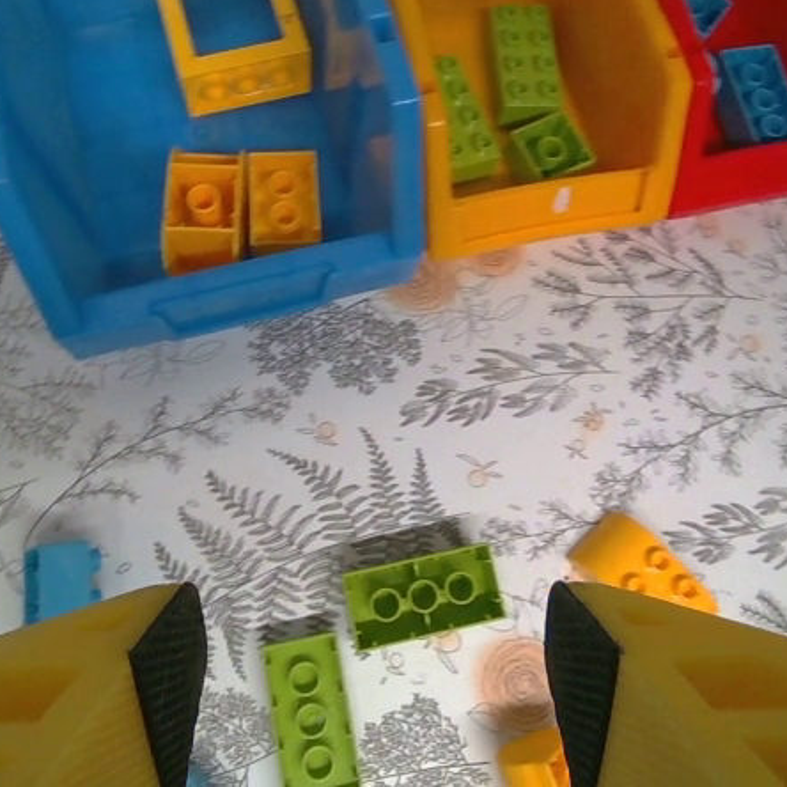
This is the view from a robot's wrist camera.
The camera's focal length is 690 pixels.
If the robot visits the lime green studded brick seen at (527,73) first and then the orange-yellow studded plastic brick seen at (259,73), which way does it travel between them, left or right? Left.
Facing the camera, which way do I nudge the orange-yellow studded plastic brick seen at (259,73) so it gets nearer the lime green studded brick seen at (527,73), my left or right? Left.
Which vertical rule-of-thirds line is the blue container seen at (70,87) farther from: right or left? Right.
